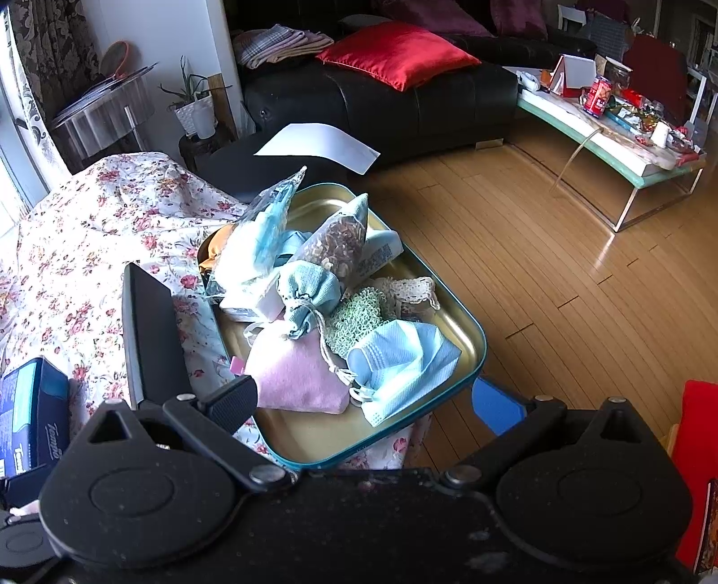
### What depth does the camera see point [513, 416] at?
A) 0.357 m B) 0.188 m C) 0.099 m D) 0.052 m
C) 0.099 m

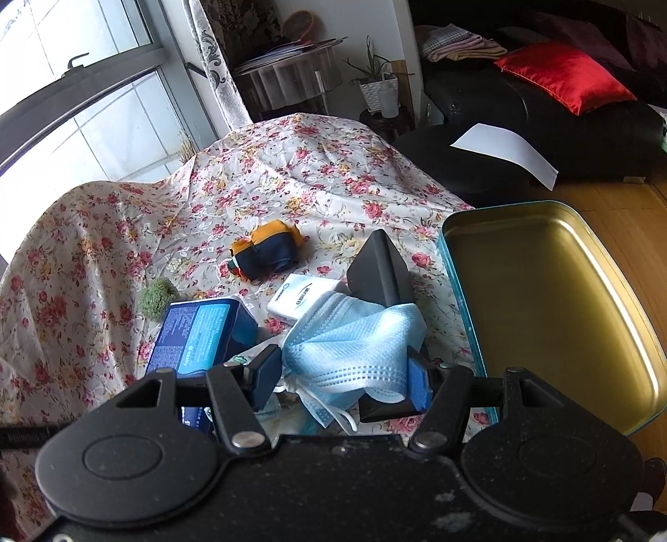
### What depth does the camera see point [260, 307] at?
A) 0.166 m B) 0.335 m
B) 0.335 m

